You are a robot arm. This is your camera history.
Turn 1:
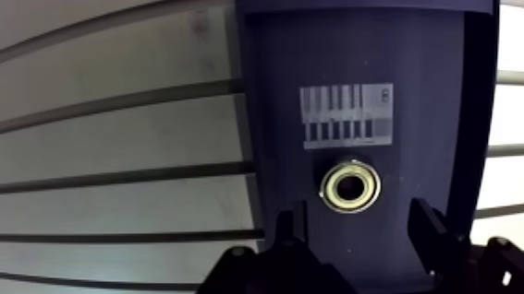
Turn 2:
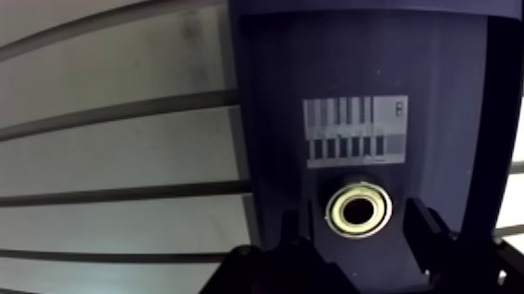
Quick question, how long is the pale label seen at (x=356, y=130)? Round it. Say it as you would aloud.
five centimetres

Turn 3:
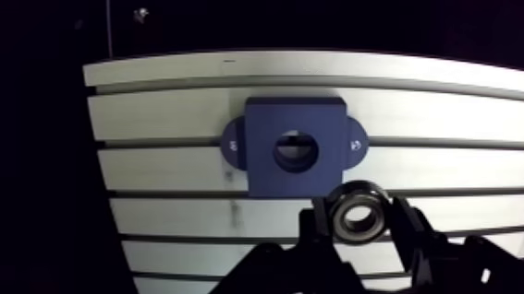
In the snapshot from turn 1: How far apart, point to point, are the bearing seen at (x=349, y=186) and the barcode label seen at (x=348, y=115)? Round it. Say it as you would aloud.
four centimetres

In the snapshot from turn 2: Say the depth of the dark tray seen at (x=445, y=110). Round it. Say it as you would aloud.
sixteen centimetres

